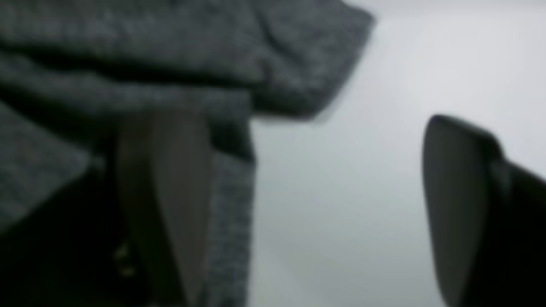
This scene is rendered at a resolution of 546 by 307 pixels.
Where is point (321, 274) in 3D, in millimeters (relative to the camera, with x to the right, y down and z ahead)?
(21, 51, 195)

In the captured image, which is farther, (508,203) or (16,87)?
(16,87)

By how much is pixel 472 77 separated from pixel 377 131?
0.183 ft

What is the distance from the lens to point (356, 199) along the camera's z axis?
0.202 m

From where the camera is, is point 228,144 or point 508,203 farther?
point 228,144

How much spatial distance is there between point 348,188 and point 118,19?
0.393 ft

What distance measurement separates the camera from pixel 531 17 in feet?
0.745

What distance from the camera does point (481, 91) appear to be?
0.217 m

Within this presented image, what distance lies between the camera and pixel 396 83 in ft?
0.698

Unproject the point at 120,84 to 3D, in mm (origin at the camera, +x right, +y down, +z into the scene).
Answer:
(-58, -26, 188)

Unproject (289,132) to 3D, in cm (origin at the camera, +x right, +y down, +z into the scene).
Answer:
(0.8, -0.9, 20.4)

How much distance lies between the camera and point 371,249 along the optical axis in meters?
0.198

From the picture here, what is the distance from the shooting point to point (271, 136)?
0.667 feet

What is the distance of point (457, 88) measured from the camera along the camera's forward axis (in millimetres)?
216

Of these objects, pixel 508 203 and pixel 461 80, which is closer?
pixel 508 203

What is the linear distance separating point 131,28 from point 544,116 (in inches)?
7.59

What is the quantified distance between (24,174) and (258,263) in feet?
0.300

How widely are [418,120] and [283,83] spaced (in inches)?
2.53

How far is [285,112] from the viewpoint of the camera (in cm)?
20.6

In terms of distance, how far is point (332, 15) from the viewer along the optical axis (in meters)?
0.215

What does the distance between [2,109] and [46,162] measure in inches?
0.99
